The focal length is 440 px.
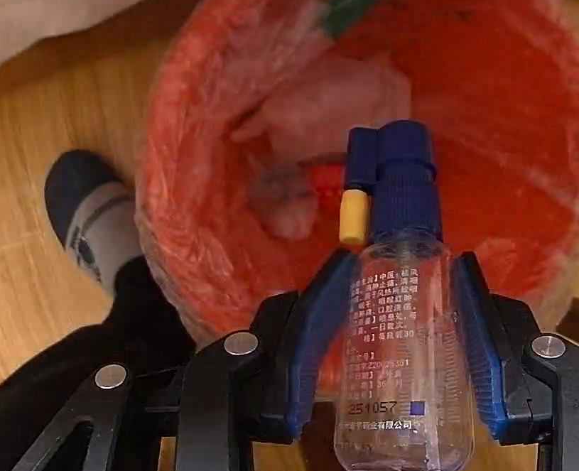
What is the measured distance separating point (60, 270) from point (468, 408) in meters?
0.546

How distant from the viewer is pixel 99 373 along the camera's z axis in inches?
3.16

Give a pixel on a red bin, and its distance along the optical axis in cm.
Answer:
(511,96), 30.6 cm

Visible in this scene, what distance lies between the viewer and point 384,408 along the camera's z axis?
87mm

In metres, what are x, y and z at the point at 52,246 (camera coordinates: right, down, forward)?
(-0.309, 0.026, 0.509)

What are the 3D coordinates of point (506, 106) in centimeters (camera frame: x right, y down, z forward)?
(17.6, -10.4, 31.5)

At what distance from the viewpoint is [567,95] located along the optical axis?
25.8 cm

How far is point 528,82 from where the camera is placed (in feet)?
0.928

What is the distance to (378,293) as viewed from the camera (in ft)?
0.344

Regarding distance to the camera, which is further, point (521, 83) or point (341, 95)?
point (341, 95)

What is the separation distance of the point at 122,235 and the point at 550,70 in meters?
0.427

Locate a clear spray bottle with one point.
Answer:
[398, 373]

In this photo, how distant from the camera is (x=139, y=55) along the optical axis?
48.1 cm

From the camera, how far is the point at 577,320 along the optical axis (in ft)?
1.610

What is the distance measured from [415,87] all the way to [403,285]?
1.167ft

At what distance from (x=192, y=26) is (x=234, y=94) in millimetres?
46

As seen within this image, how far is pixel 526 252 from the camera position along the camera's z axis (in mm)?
299

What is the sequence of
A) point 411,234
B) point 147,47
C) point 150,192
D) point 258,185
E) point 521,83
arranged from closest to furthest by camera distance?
point 411,234 → point 150,192 → point 521,83 → point 258,185 → point 147,47

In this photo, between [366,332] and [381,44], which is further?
[381,44]
